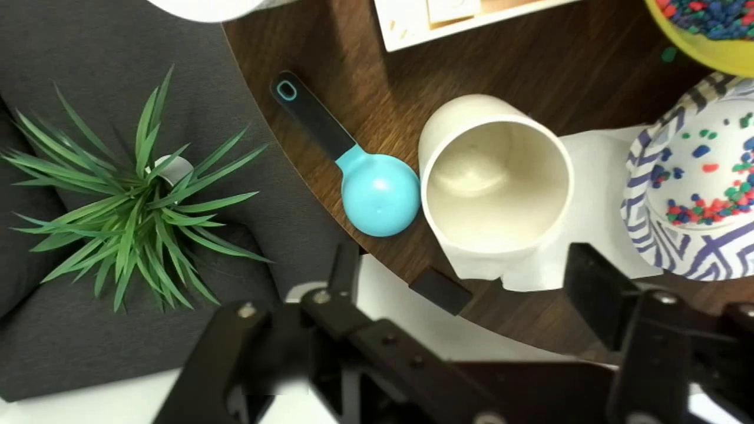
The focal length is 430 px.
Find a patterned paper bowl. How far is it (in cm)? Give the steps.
Pixel: (687, 205)
Endpoints: (687, 92), (687, 277)
Apparent size = 277 - 92 = 185 px
True size: about 13.2 cm
Distance from the camera = focal length * true size / apparent size = 430 * 13.2 / 185 = 30.7 cm
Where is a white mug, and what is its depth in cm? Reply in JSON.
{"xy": [496, 168], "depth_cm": 32.2}
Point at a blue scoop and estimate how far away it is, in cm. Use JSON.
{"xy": [380, 181], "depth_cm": 30.9}
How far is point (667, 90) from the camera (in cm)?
30.2
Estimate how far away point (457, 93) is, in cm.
30.7
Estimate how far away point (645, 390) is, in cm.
7.6
